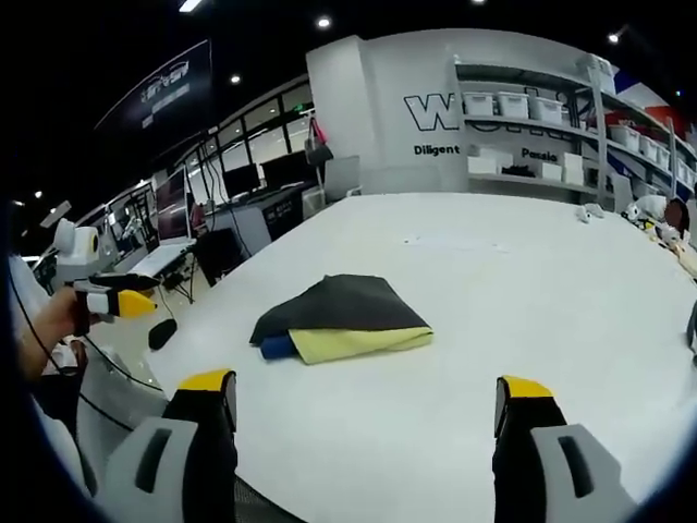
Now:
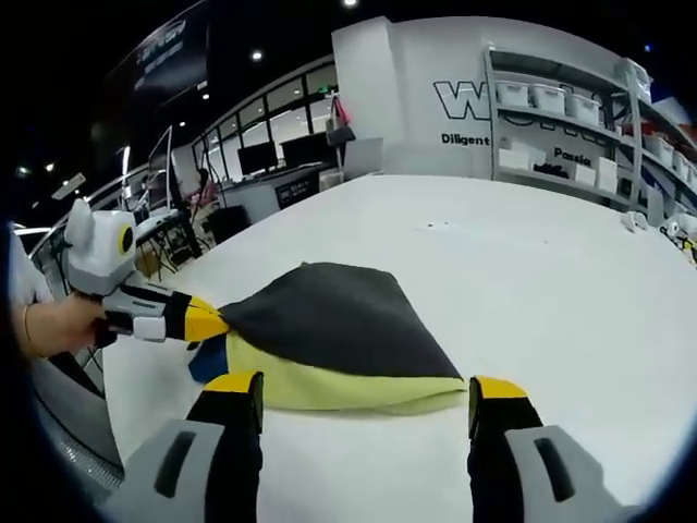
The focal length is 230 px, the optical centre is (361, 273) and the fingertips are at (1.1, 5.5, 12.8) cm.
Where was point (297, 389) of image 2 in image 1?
[343, 346]
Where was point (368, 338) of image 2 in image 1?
[376, 312]
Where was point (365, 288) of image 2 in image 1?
[370, 287]
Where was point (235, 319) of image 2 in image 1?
[295, 314]
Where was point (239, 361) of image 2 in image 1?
[302, 338]
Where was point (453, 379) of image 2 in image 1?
[425, 327]
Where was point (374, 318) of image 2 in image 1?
[377, 302]
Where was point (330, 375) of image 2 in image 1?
[359, 334]
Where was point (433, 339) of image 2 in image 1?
[412, 309]
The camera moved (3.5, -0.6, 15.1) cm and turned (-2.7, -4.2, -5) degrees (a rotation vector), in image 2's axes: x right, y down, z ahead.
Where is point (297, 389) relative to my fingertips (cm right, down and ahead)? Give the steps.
Match in image 1: (343, 346)
Lens distortion: too large to triangulate
Depth by eye ≈ 15.0 cm
Right of the camera ≈ -4.7 cm
Down from the camera ≈ 8.6 cm
Offset = (right, down, depth) - fingertips = (-4.7, 8.6, 15.0) - (1.1, 5.5, 12.8) = (-5.8, 3.1, 2.2) cm
Between the fingers? no
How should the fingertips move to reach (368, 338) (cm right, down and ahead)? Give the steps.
Match in image 1: (376, 312)
Lens distortion: small
Without the rotation = (376, 312) rotated by (2.7, 4.2, 5) degrees = (390, 303)
Parallax in y = 303 - 338 = -35 px
Pixels from centre = 303 - 273 = 30 px
Depth = (focal length · move down - pixels from centre · move ahead) / parallax = (230 · (-0.6) - 30 · 15.1) / (-35) = (-138 - 453) / (-35) = -591 / (-35) = 16.9 cm
Right of the camera = (x - centre x) · depth / focal length = (368 - 361) · 16.9 / 230 = 0.5 cm
Down from the camera = (y - centre y) · depth / focal length = (338 - 273) · 16.9 / 230 = 4.8 cm
Offset = (right, down, depth) - fingertips = (0.5, 4.8, 16.9) - (1.1, 5.5, 12.8) = (-0.6, -0.7, 4.1) cm
Between the fingers? no
